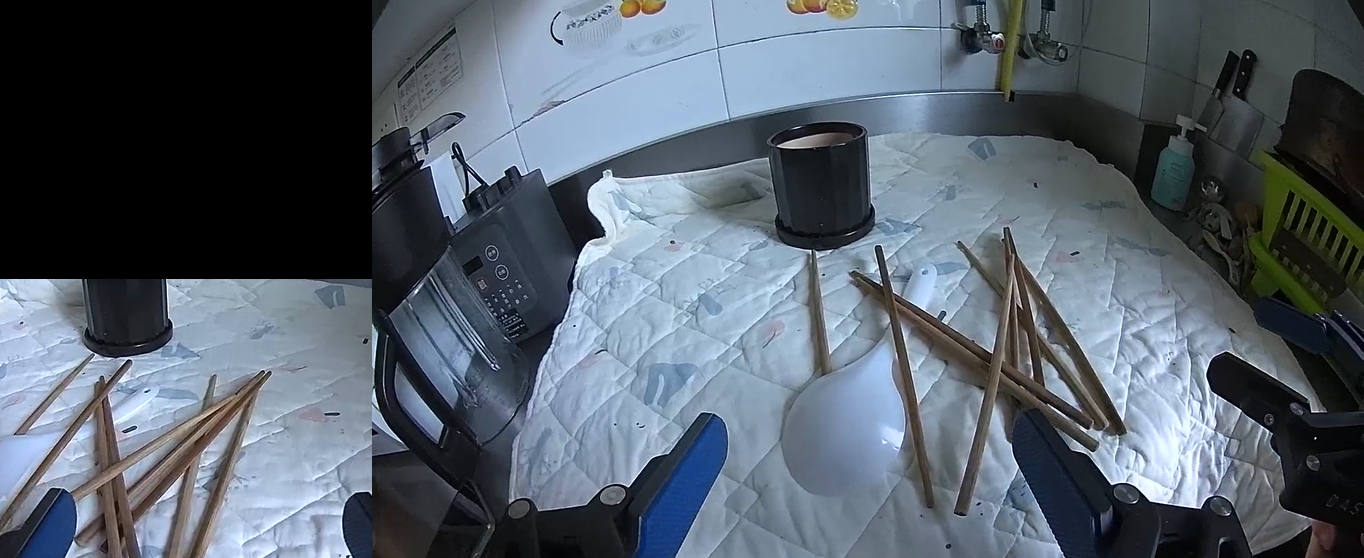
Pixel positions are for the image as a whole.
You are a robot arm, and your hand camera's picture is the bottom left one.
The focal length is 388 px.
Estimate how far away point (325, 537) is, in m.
0.222
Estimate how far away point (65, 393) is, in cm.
37.5
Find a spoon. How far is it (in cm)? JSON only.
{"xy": [4, 464], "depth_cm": 27.7}
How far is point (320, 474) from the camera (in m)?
0.273
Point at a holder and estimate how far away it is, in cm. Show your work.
Pixel: (126, 304)
Edges: (84, 307), (167, 297)
Span in the image = sqrt((167 - 84)^2 + (307 - 297)^2) = 84 px
True span ≈ 9.8 cm
Distance from the camera = focal length * true span / span in the image = 388 * 9.8 / 84 = 45.3 cm
